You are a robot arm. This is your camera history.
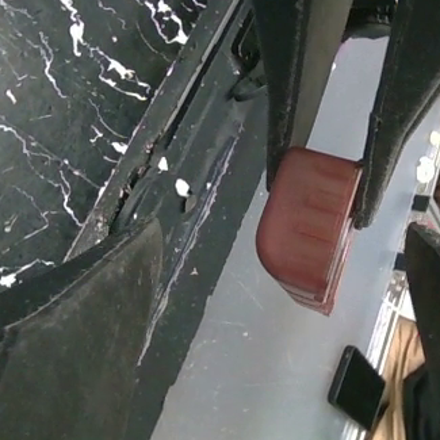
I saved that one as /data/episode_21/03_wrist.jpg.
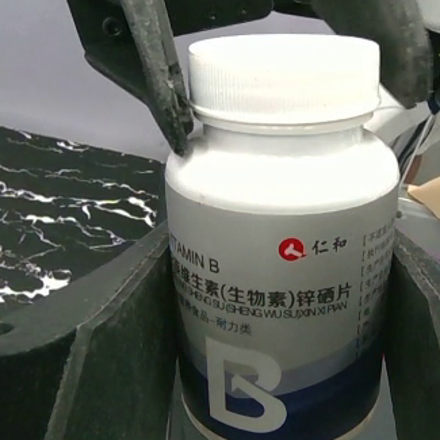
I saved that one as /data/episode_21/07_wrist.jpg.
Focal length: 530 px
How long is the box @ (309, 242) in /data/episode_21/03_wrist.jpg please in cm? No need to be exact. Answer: ~4 centimetres
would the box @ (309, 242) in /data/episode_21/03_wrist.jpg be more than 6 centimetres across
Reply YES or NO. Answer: NO
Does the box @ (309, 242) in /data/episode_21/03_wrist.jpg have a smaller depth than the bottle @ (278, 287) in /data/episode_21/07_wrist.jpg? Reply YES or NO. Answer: NO
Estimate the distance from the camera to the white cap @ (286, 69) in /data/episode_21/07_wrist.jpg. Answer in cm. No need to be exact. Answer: ~9 centimetres
